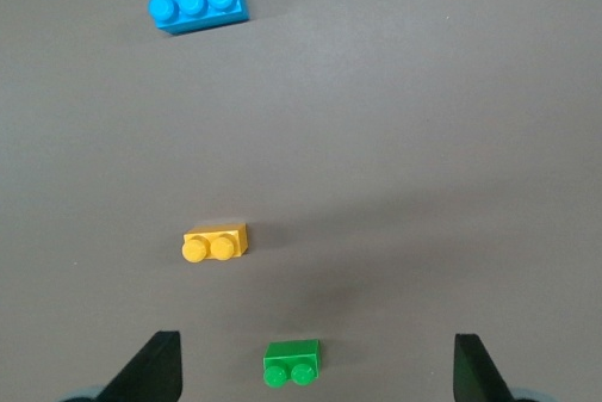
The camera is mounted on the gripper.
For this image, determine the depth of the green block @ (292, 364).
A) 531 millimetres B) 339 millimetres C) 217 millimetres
A
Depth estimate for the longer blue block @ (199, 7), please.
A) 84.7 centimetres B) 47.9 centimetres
B
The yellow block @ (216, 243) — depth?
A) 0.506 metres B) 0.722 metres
A
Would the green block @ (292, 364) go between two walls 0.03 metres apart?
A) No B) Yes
A
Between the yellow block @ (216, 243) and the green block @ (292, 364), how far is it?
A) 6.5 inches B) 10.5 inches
A
